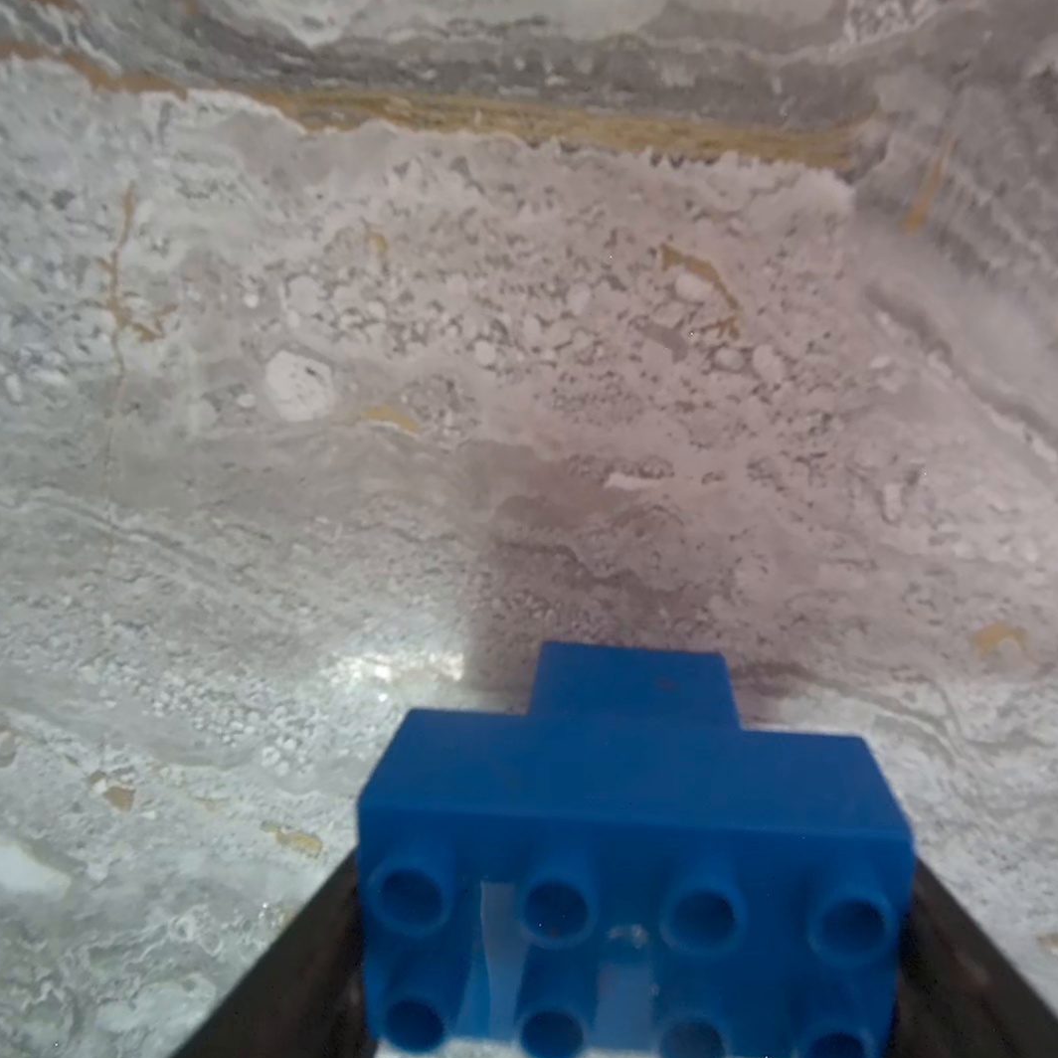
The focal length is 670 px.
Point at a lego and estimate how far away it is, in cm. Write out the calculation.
Pixel: (638, 878)
Endpoints: (359, 839), (911, 881)
Apparent size = √((911 − 359)² + (881 − 839)²) = 554 px
Physical size ≈ 6.2 cm
Depth = focal length × physical size ÷ apparent size = 670 × 6.2 ÷ 554 = 7.5 cm
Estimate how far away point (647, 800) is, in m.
0.08
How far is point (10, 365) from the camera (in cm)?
10.4
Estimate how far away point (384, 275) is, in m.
0.10
